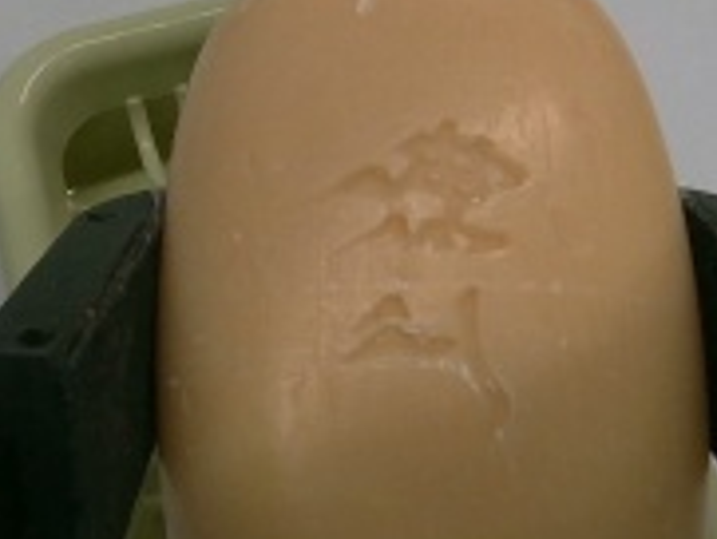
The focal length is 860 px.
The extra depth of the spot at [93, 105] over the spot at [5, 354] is 8.0 centimeters.
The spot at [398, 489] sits 7.3 centimeters from the camera.
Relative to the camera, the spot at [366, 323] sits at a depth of 7.5 centimeters.
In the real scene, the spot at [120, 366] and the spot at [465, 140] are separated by 3.7 centimeters, point to point.
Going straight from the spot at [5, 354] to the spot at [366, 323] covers 2.9 centimeters.
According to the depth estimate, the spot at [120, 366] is 7.7 centimeters from the camera.
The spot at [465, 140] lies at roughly 7.9 centimeters from the camera.
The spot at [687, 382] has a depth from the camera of 8.3 centimeters.
